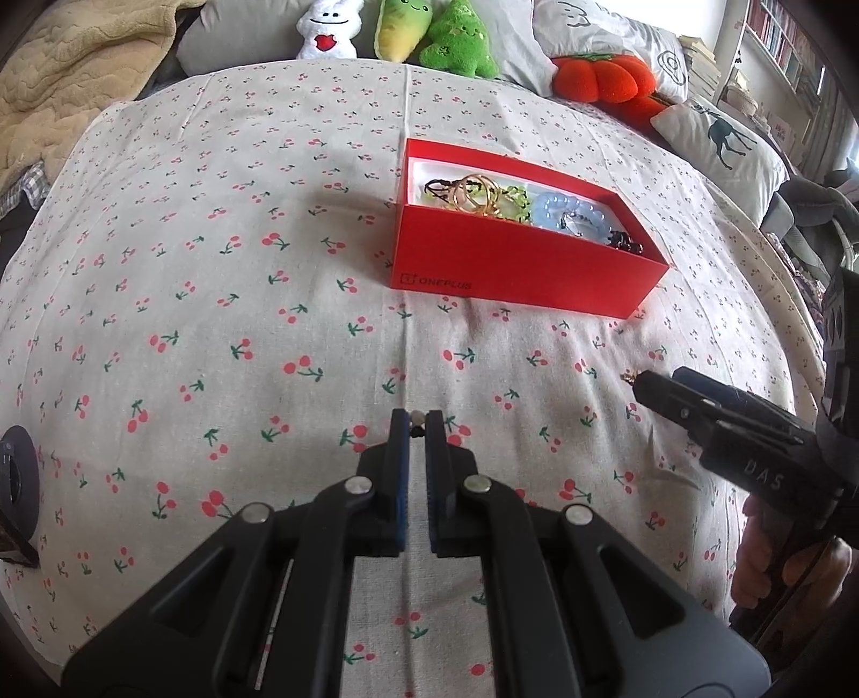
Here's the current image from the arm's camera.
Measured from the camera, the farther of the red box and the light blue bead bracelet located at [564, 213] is the light blue bead bracelet.
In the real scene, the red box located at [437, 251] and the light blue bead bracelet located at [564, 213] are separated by 11 cm, point to point.
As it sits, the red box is 5 cm tall.
